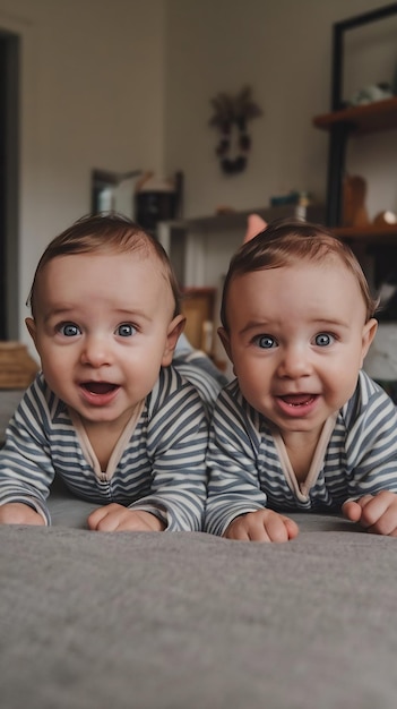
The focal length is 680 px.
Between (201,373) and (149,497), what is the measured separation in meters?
0.41

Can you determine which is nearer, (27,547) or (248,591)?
(248,591)

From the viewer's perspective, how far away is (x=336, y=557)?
0.53 meters

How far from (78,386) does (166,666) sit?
1.56 feet

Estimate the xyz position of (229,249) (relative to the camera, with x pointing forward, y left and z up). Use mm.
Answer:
(4145, -186, 636)

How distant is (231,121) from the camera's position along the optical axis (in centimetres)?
407

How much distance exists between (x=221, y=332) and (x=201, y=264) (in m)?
3.51

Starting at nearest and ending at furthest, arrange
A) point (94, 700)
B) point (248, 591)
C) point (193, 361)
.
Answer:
1. point (94, 700)
2. point (248, 591)
3. point (193, 361)

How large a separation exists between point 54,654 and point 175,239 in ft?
13.7

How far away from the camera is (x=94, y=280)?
736mm

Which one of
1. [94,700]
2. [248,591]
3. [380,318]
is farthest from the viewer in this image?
[380,318]

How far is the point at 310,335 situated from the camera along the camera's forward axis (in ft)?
2.35

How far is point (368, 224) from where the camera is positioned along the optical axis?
3.07m

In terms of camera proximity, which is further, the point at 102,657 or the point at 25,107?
the point at 25,107

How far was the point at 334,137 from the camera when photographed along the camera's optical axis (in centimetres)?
322

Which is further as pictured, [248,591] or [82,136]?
[82,136]

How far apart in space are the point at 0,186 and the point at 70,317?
12.1ft

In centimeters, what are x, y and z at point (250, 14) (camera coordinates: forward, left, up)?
(396, -30, 197)

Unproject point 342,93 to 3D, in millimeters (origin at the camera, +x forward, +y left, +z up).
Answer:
(3414, -719, 1306)

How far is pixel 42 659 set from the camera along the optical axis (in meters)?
0.33

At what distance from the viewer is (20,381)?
2584mm

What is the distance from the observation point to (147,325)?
30.4 inches

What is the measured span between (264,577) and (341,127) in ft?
9.98
